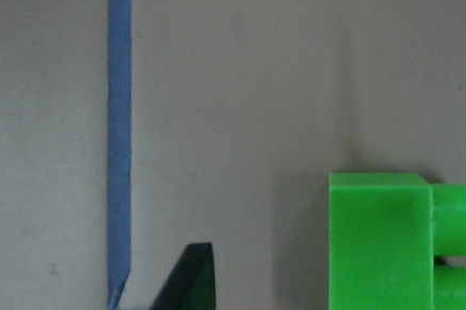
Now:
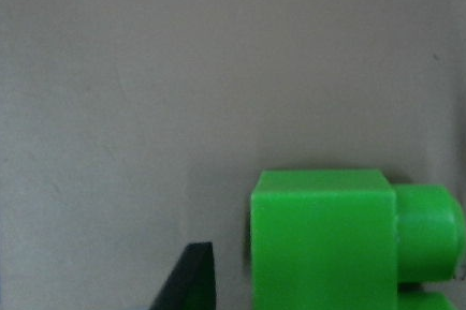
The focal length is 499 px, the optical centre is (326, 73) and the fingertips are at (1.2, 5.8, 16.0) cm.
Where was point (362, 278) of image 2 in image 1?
[408, 251]
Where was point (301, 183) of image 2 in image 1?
[363, 181]
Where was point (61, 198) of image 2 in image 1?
[180, 194]
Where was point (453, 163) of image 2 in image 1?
out of view
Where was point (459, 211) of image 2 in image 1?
out of view
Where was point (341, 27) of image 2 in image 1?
[389, 64]
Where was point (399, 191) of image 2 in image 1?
[435, 187]
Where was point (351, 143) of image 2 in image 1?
[397, 152]
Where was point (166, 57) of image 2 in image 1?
[260, 86]
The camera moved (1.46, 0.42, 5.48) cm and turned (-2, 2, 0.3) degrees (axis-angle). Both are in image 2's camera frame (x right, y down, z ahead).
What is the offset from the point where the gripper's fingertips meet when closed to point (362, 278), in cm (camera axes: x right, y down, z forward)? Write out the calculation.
Same point in image 1: (408, 251)
Lens distortion: small
With the camera's turn undone = (408, 251) rotated by (2, -2, -0.3) degrees = (390, 230)
Parallax in y = 230 - 278 = -48 px
Pixels from centre = 230 - 73 = 157 px
Depth = (focal length * move down - pixels from centre * move ahead) / parallax = (499 * 0.42 - 157 * 5.48) / (-48) = (209.58 - 860.36) / (-48) = -650.78 / (-48) = 13.6 cm
Right of the camera = (x - centre x) * depth / focal length = (362 - 326) * 13.6 / 499 = 1.0 cm
Down from the camera = (y - centre y) * depth / focal length = (278 - 73) * 13.6 / 499 = 5.6 cm
From the fingertips = (right, down, depth) - fingertips = (1.0, 5.6, 13.6) - (1.2, 5.8, 16.0) = (-0.2, -0.2, -2.4) cm
If I closed now, would that point be between the fingertips? yes
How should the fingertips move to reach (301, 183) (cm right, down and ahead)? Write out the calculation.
Same point in image 1: (363, 181)
Lens distortion: small
With the camera's turn undone = (363, 181) rotated by (2, -2, -0.3) degrees = (346, 163)
Parallax in x = 346 - 301 = 45 px
Pixels from centre = 346 - 326 = 20 px
Depth = (focal length * move right - pixels from centre * move ahead) / parallax = (499 * 1.46 - 20 * 5.48) / 45 = (728.54 - 109.6) / 45 = 618.94 / 45 = 13.8 cm
Right of the camera = (x - centre x) * depth / focal length = (301 - 326) * 13.8 / 499 = -0.7 cm
Down from the camera = (y - centre y) * depth / focal length = (183 - 73) * 13.8 / 499 = 3.0 cm
From the fingertips = (right, down, depth) - fingertips = (-0.7, 3.0, 13.8) - (1.2, 5.8, 16.0) = (-1.9, -2.8, -2.2) cm
If I closed now, would that point be between the fingertips? no
